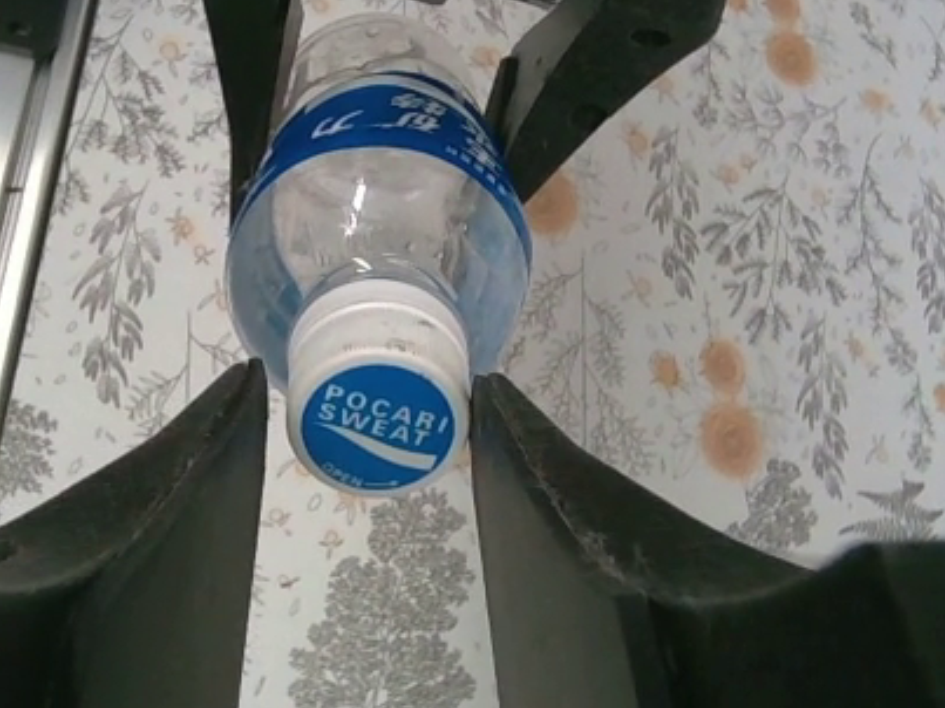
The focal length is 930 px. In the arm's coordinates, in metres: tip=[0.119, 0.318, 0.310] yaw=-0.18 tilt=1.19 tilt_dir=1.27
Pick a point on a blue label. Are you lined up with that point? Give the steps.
Blue label: at (376, 423)
Going straight down, the gripper lands at: (366, 391)
Error right in the picture ≈ 0.001 m
Error up in the picture ≈ -0.005 m
Picture right, in the arm's axes = (cos(yaw), sin(yaw)) = (cos(-0.18), sin(-0.18)) = (0.984, -0.179)
Picture up, in the arm's axes = (-sin(yaw), cos(yaw)) = (0.179, 0.984)
Move = error right * picture right + error up * picture up = 0.001 * (0.984, -0.179) + (-0.005) * (0.179, 0.984) = (0.000, -0.005) m
New position = tip + move = (0.119, 0.318) + (0.000, -0.005) = (0.119, 0.313) m
Distance to move = sqrt(0.000^2 + (-0.005)^2) = 0.005 m
Lined up (within 0.02 m)? 0.005 < 0.02, so yes
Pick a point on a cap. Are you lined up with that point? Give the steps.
Cap: at (381, 371)
Going straight down, the gripper lands at: (366, 391)
Error right in the picture ≈ 0.000 m
Error up in the picture ≈ 0.002 m
Picture right, in the arm's axes = (cos(yaw), sin(yaw)) = (cos(-0.18), sin(-0.18)) = (0.984, -0.179)
Picture up, in the arm's axes = (-sin(yaw), cos(yaw)) = (0.179, 0.984)
Move = error right * picture right + error up * picture up = 0.000 * (0.984, -0.179) + 0.002 * (0.179, 0.984) = (0.000, 0.002) m
New position = tip + move = (0.119, 0.318) + (0.000, 0.002) = (0.119, 0.320) m
Distance to move = sqrt(0.000^2 + 0.002^2) = 0.002 m
Lined up (within 0.02 m)? 0.002 < 0.02, so yes
